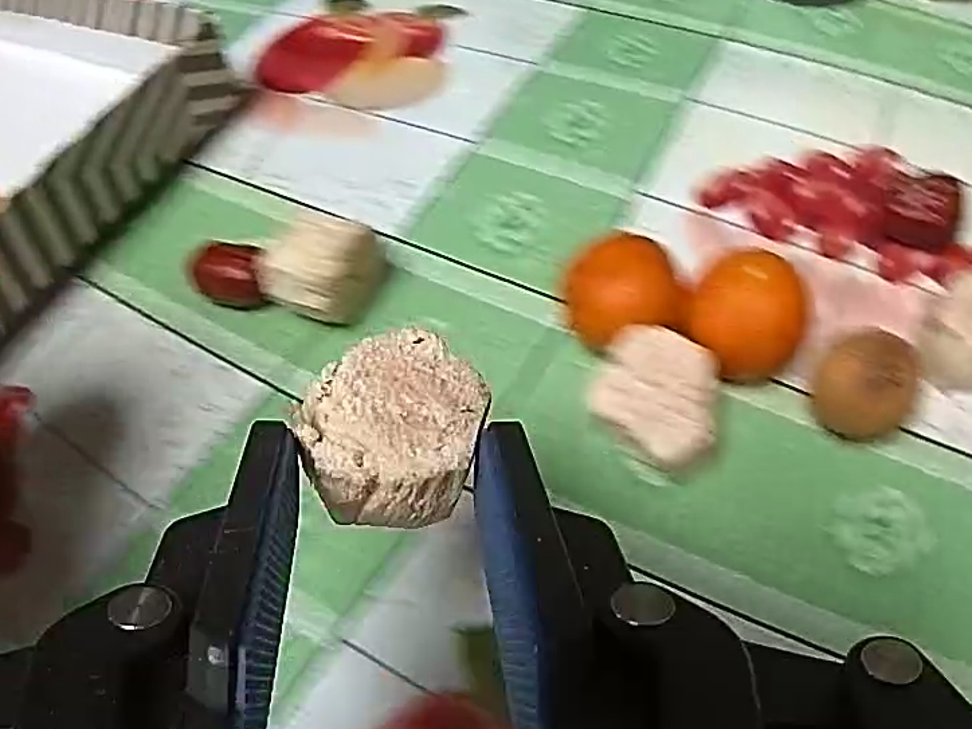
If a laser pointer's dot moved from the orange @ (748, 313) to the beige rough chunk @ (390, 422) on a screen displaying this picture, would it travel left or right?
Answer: left
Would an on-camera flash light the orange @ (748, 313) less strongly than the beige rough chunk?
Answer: yes
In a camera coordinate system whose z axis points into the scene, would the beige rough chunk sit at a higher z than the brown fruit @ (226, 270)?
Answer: no
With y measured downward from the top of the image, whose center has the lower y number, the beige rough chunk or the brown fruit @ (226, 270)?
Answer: the brown fruit
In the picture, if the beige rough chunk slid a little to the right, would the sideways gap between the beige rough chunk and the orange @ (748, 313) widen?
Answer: no
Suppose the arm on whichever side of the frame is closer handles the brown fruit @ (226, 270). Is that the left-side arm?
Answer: yes
